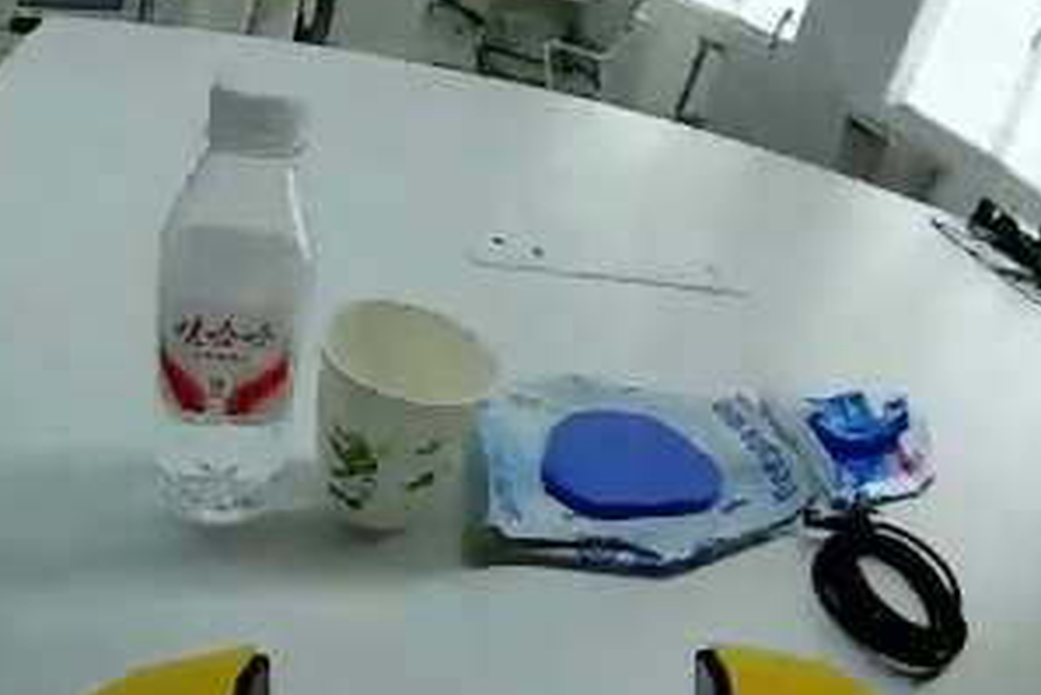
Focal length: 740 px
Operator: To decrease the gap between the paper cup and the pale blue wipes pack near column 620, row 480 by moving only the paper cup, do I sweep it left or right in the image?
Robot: right
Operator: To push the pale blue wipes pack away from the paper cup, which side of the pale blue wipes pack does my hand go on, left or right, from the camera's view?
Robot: left
